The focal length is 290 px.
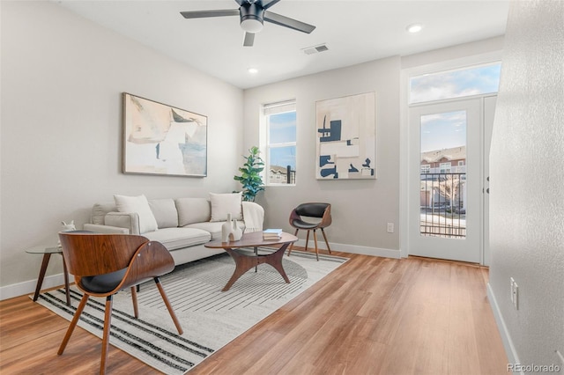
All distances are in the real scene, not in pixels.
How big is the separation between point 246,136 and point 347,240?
2716mm

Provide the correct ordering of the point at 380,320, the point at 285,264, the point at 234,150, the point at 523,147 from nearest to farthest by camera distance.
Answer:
the point at 523,147 → the point at 380,320 → the point at 285,264 → the point at 234,150

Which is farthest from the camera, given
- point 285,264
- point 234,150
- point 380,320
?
point 234,150

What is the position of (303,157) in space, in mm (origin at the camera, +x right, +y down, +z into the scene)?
(369, -520, 4992)

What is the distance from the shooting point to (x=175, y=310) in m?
2.32

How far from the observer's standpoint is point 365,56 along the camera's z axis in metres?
4.25

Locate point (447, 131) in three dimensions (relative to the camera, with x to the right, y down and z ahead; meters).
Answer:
(2.25, -0.76, 3.97)

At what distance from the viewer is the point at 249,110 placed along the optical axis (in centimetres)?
559

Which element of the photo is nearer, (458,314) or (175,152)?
(458,314)

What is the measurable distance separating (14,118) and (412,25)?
4.27m

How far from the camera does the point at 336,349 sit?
1786 millimetres

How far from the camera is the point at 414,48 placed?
13.1 ft

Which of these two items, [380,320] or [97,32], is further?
[97,32]

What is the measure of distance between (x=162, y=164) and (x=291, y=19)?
2.54 metres

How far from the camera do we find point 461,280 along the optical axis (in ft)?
10.3

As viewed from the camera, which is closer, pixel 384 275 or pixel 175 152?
pixel 384 275

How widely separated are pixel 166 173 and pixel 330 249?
2747 mm

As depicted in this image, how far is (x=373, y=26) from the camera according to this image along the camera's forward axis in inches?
136

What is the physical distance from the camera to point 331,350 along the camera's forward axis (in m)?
1.78

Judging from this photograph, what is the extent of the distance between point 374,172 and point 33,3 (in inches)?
171

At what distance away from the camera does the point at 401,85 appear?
4.21 meters

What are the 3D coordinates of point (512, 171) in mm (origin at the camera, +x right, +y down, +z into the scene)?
(1264, -89, 1601)

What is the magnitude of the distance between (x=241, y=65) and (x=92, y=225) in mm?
3084
